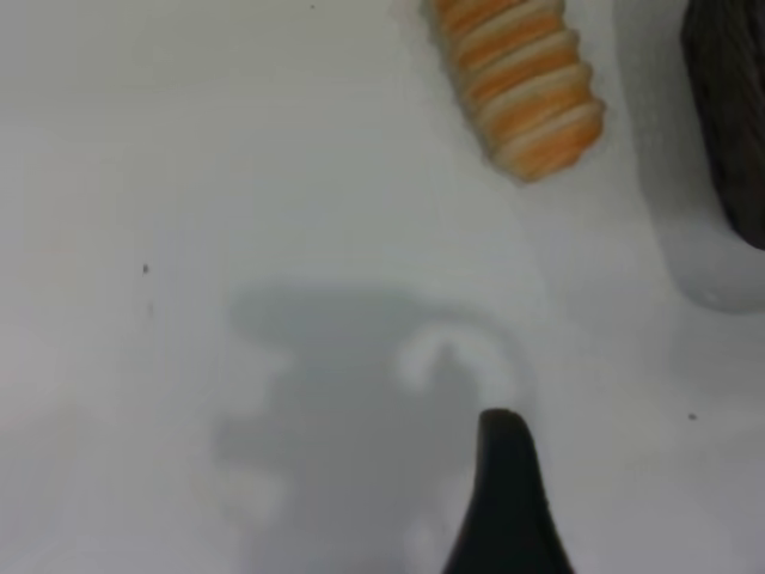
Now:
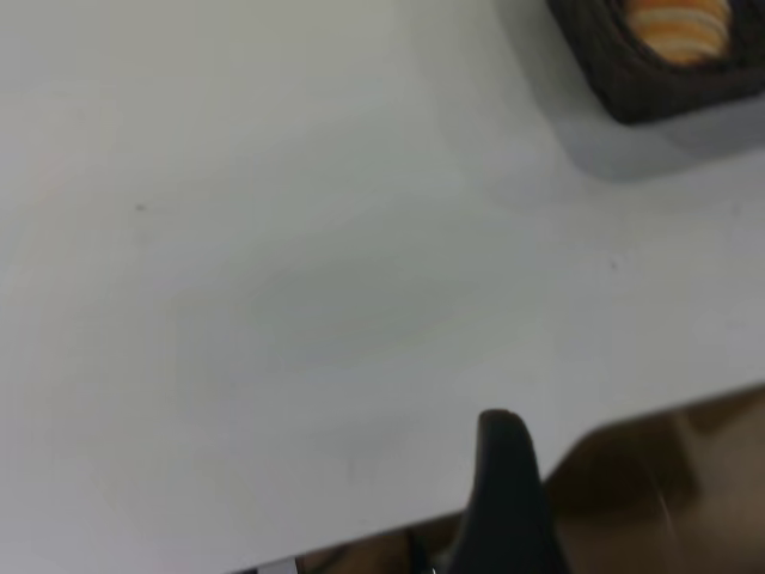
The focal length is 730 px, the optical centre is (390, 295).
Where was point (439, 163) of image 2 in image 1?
[513, 258]
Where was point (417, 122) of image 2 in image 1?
[494, 199]
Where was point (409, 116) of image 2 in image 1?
[485, 189]
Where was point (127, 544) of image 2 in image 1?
out of view
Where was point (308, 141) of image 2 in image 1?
[359, 208]
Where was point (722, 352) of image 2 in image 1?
out of view
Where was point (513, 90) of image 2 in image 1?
[619, 169]
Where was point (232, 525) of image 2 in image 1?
out of view
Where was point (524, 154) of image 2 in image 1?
[616, 261]
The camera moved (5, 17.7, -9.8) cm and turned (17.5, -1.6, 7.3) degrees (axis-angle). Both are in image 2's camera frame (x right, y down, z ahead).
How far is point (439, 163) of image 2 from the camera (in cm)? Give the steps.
Same point in image 1: (513, 258)
Lens distortion: small
Corrected for the turn = (513, 258) rotated by (-17.5, 1.6, -7.3) degrees = (547, 467)
Shift in y = 467 − 163 = 304 px
Pixels from centre = 467 − 295 = 172 px
Depth = (focal length × move down − pixels from centre × move ahead) / shift = (730 × 17.7 − 172 × (-9.8)) / 304 = (12921 − (-1685.6)) / 304 = 14606.6 / 304 = 48.0 cm
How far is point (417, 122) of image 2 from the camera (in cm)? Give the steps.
Same point in image 1: (494, 199)
Lens distortion: small
Corrected for the turn = (494, 199) rotated by (-17.5, 1.6, -7.3) degrees = (517, 409)
Shift in y = 409 − 122 = 287 px
Pixels from centre = 409 − 295 = 114 px
Depth = (focal length × move down − pixels from centre × move ahead) / shift = (730 × 17.7 − 114 × (-9.8)) / 287 = (12921 − (-1117.2)) / 287 = 14038.2 / 287 = 48.9 cm
